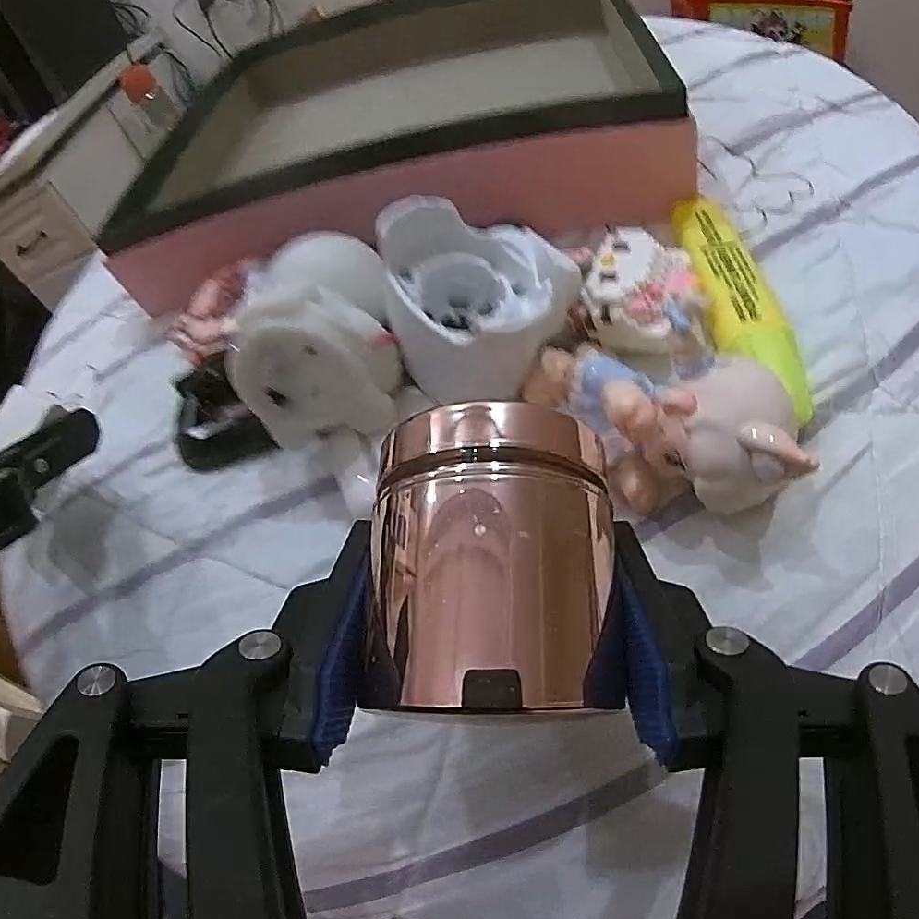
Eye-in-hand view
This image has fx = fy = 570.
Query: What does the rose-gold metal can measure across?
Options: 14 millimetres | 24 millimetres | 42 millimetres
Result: 42 millimetres
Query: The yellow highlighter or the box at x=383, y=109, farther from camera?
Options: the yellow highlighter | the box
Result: the box
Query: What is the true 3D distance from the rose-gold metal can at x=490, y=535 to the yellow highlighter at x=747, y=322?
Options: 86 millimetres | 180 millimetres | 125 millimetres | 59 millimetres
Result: 125 millimetres
